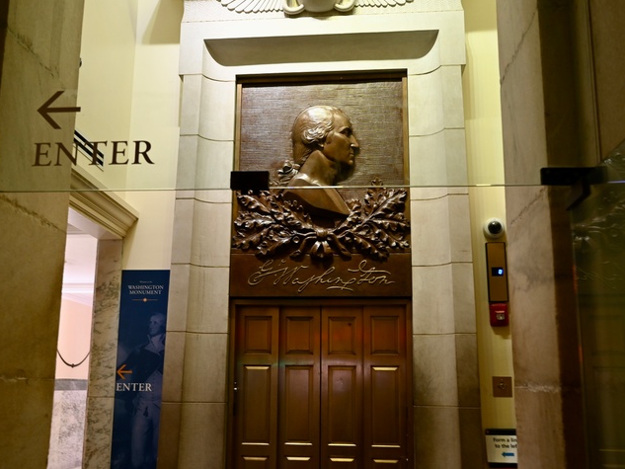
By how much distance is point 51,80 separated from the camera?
2208mm

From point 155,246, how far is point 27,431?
348 centimetres

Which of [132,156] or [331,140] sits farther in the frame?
[331,140]

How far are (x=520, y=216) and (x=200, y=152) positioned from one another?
4.40 ft

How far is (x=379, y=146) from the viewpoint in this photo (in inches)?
208

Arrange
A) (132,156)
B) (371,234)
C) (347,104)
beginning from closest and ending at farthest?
(132,156) < (347,104) < (371,234)

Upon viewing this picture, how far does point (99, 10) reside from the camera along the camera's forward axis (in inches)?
101

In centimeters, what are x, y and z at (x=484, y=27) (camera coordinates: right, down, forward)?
(146, -176, 550)

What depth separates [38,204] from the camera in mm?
2303

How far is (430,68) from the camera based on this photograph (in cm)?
555

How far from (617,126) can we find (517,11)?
2.62 ft

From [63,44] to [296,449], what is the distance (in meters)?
3.98

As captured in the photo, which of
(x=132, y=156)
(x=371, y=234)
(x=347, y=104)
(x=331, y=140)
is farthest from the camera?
(x=371, y=234)

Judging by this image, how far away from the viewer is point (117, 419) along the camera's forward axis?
5.19 metres

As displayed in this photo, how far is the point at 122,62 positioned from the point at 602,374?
211 cm

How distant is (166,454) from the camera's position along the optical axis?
5.07 m

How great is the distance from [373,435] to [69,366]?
759cm

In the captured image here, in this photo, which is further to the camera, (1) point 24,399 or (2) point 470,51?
(2) point 470,51

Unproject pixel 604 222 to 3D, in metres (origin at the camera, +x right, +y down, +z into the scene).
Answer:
(0.79, -0.03, 1.74)

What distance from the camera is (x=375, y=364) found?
17.8 ft

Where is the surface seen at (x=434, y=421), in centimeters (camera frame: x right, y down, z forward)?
(100, 152, 511)

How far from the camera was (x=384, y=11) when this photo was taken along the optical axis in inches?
219

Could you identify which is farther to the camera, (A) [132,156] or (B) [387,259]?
(B) [387,259]
